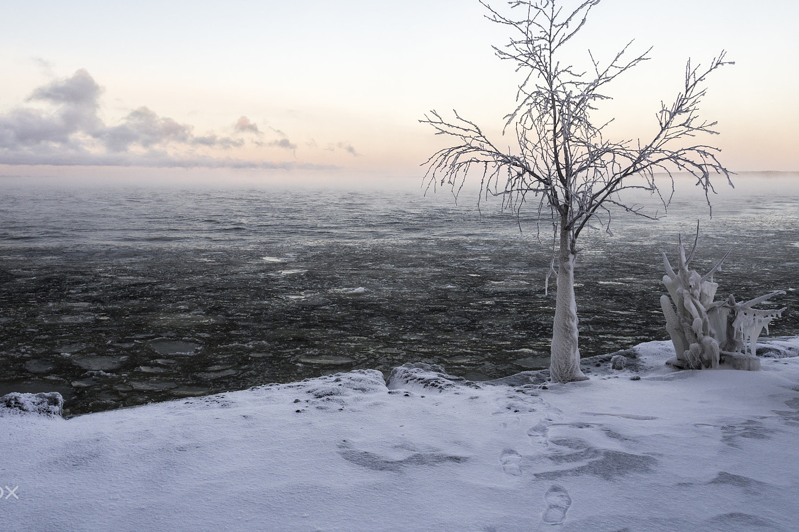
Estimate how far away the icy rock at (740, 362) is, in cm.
487.5
